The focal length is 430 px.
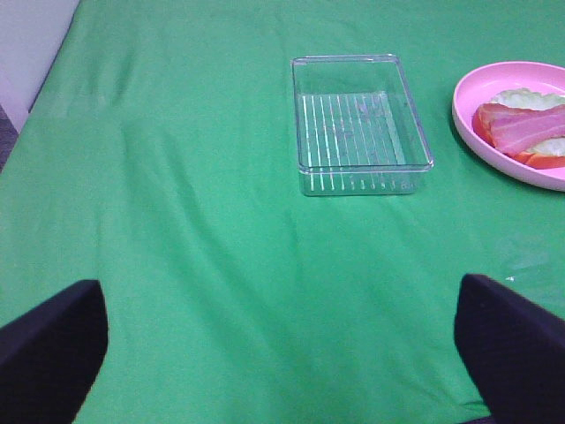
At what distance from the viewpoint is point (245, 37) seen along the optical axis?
659 mm

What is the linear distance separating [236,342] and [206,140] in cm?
24.6

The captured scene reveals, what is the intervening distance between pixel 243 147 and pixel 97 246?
190 mm

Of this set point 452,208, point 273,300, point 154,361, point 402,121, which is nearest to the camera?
point 154,361

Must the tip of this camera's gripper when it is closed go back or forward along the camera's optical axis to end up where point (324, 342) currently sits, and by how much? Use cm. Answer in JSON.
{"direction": "forward", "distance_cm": 24.3}

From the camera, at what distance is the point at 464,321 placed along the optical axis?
4.61 inches

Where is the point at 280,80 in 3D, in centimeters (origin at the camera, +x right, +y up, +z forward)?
(-0.1, 15.2, 59.2)

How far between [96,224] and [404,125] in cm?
35.3

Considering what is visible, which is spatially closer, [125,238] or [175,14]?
[125,238]

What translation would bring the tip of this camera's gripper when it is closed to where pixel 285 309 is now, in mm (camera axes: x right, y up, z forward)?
(4, -71, 261)

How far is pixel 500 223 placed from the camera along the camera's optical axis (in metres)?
0.442

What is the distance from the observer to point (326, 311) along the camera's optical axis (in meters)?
0.380

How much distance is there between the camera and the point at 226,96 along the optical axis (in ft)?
1.869

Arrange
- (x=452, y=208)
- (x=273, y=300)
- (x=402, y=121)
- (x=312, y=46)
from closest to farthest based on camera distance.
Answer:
1. (x=273, y=300)
2. (x=452, y=208)
3. (x=402, y=121)
4. (x=312, y=46)

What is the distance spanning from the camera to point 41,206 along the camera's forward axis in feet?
1.489

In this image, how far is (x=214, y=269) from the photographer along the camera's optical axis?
406 millimetres

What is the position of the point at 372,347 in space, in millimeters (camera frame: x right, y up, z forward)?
(76, -128, 361)

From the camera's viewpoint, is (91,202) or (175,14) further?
(175,14)

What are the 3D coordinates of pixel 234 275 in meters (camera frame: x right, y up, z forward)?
(-0.043, -0.076, 0.402)

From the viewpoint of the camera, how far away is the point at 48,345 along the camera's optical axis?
3.63 inches

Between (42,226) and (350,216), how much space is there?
309mm

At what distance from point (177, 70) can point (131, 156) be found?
169 mm

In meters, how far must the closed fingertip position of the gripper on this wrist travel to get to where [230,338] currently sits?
0.264

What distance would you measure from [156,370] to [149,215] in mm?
156

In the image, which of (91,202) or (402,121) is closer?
(91,202)

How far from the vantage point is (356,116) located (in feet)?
1.792

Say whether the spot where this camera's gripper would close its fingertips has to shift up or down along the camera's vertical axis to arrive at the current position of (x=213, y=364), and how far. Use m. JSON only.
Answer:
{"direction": "down", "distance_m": 0.106}
